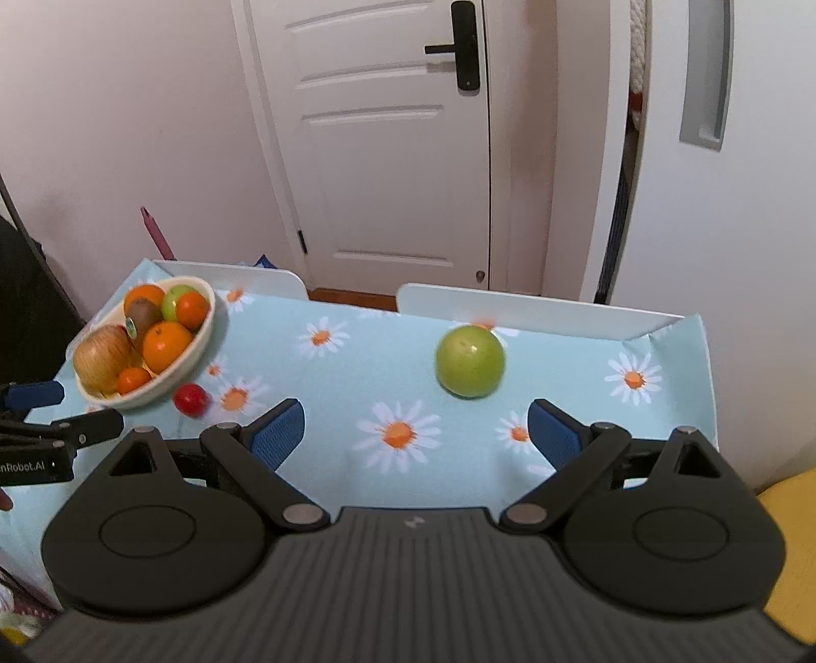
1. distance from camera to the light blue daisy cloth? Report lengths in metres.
0.272 metres.
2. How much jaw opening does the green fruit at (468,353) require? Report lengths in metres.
0.051 metres.
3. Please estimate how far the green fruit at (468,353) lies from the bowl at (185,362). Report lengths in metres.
0.256 metres.
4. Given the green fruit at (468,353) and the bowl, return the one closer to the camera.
The green fruit.
